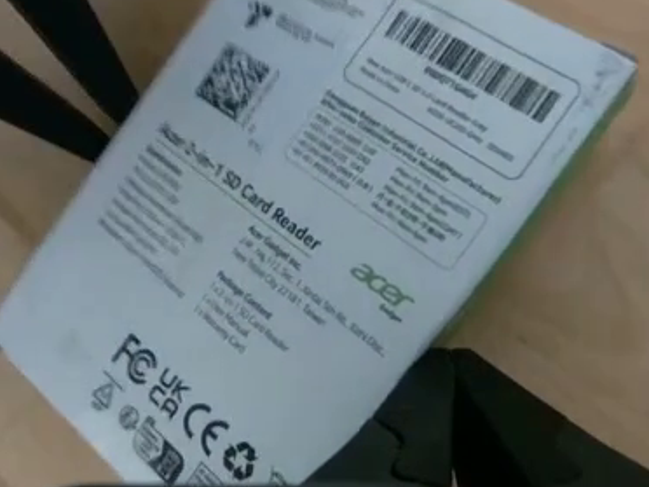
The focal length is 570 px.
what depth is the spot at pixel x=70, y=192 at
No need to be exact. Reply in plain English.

It's about 16 centimetres away.

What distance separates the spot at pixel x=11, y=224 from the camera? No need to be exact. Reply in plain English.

That's 17 centimetres.

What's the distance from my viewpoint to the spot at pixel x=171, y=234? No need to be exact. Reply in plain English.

11 centimetres, roughly.

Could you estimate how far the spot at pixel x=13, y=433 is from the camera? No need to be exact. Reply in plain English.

About 16 centimetres.

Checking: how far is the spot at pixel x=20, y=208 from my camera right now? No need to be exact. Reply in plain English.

17 centimetres.

